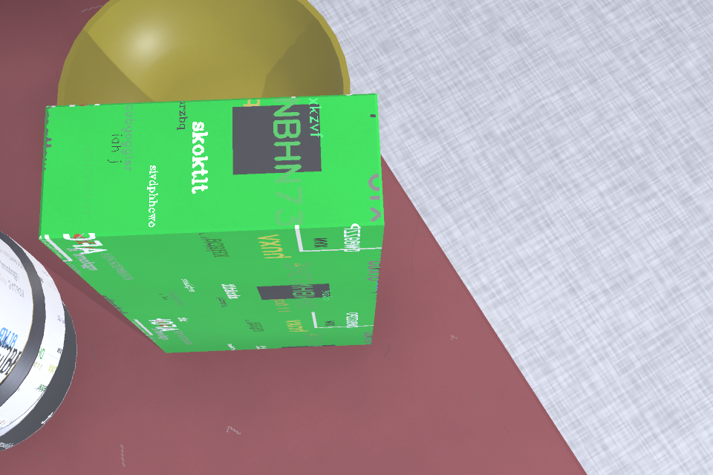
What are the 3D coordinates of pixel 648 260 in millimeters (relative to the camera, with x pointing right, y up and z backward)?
(432, -35, -1407)

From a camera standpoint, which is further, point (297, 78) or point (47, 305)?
point (297, 78)

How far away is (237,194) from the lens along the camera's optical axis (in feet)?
0.828

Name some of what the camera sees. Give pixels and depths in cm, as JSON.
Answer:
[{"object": "box", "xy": [222, 216], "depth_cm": 25.1}]

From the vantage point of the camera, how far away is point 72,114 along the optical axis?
259mm

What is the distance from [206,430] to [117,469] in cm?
4.1

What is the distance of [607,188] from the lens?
143.9 cm

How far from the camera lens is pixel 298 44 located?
0.445 metres

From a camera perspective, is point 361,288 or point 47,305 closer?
point 361,288

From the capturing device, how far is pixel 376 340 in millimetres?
423

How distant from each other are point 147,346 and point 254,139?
0.633 feet

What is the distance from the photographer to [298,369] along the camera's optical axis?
420mm

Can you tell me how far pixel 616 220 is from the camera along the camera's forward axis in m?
1.425

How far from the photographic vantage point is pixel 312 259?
0.281 metres

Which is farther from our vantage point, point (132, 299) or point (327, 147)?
point (132, 299)

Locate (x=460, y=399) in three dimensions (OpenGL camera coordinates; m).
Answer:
(0.045, -0.071, -0.416)

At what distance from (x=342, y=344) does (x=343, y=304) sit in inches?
3.14

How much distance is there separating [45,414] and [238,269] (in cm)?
16.1
